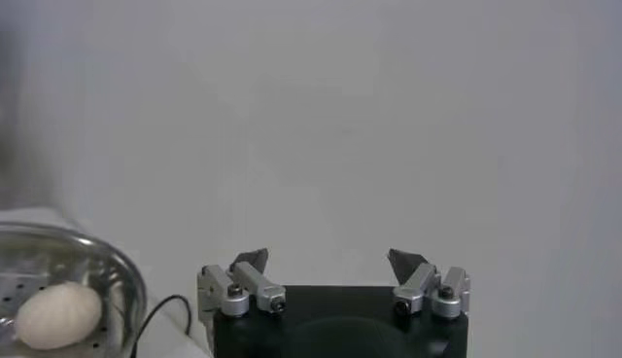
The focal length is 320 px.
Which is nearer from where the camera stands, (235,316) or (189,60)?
(235,316)

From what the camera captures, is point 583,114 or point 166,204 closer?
point 583,114

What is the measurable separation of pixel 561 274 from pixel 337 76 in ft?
1.097

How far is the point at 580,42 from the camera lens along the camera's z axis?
298 mm

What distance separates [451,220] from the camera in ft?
1.188

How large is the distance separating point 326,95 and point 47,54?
2.688ft

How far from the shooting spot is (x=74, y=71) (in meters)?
0.750

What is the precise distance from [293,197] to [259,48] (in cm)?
23.2

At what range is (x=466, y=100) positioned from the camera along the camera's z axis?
0.349 meters

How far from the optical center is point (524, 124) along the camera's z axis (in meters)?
0.323

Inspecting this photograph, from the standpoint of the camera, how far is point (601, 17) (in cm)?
29.1

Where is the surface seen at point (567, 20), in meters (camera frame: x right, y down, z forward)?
(0.242, -0.153, 0.303)

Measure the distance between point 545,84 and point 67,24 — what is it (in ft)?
3.187

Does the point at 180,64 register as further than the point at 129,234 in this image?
No

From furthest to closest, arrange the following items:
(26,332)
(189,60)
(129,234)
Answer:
(129,234) > (189,60) > (26,332)

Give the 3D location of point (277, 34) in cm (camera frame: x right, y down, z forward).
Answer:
(-5.4, -21.4, 46.5)

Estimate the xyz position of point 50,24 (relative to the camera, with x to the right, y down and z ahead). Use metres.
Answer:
(-0.663, -0.389, 0.792)

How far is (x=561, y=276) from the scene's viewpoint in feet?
1.033

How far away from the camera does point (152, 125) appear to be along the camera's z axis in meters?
0.621

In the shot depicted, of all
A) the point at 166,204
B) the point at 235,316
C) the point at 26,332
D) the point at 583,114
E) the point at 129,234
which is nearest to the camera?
the point at 235,316

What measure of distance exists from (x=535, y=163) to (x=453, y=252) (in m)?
0.126

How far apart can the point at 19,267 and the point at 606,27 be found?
0.697 metres

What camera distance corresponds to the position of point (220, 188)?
54.1cm
